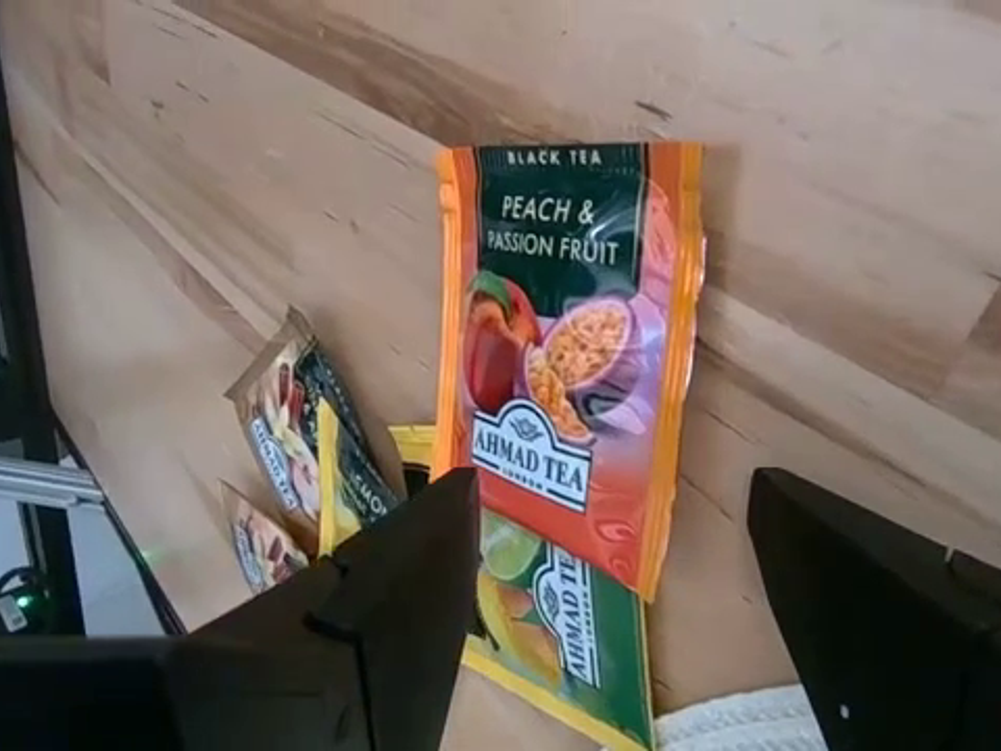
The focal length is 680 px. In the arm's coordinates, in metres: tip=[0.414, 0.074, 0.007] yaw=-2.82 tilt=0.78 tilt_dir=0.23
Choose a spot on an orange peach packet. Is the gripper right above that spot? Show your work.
Orange peach packet: at (564, 376)
Going straight down, the gripper lands at: (659, 475)
Offset right in the image ≈ -0.021 m
Offset up in the image ≈ 0.014 m
Image right, in the arm's axes = (cos(yaw), sin(yaw)) = (cos(-2.82), sin(-2.82)) = (-0.949, -0.316)
Image up, in the arm's axes = (-sin(yaw), cos(yaw)) = (0.316, -0.949)
Move = offset right · image right + offset up · image up = -0.021 · (-0.949, -0.316) + 0.014 · (0.316, -0.949) = (0.024, -0.007) m
Target = tip + move = (0.414, 0.074) + (0.024, -0.007) = (0.438, 0.067) m
Length of the move = √(0.024² + (-0.007)²) = 0.025 m
Lined up (within 0.02 m)? 0.025 ≥ 0.02, so no
